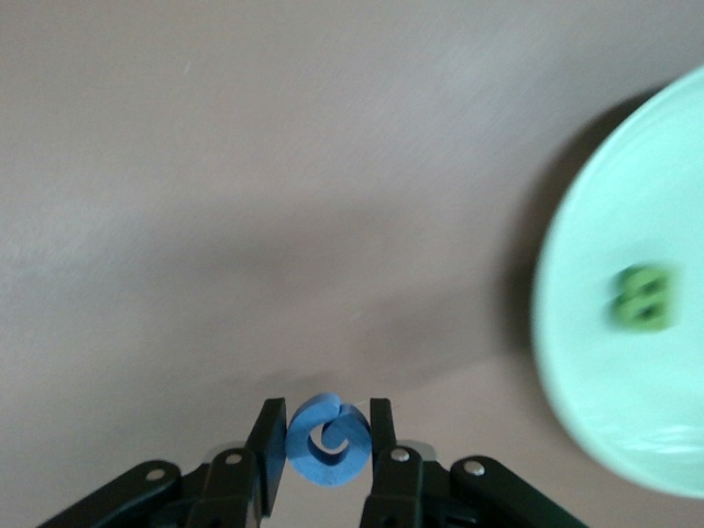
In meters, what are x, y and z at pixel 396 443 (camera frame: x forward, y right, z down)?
(0.125, 0.012, 0.052)

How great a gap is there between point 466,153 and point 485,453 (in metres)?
0.15

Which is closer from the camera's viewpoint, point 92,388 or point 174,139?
point 174,139

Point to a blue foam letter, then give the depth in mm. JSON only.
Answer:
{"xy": [327, 442], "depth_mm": 148}

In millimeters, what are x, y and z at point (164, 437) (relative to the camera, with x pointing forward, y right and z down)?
(211, -95, 86)

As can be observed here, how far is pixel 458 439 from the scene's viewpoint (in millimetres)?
215

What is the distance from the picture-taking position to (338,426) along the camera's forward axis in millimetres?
147

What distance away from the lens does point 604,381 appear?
20.4 centimetres

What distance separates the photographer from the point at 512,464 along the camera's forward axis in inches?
8.60

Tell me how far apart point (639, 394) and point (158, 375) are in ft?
0.77

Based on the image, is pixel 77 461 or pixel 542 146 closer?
pixel 542 146

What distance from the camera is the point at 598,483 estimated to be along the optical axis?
0.730 ft

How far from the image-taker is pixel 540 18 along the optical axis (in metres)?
0.18

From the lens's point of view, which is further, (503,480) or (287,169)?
(287,169)

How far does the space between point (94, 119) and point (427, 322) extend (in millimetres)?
174

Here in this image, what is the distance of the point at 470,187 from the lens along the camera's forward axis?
0.19 meters

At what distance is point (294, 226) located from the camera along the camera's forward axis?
19.3cm
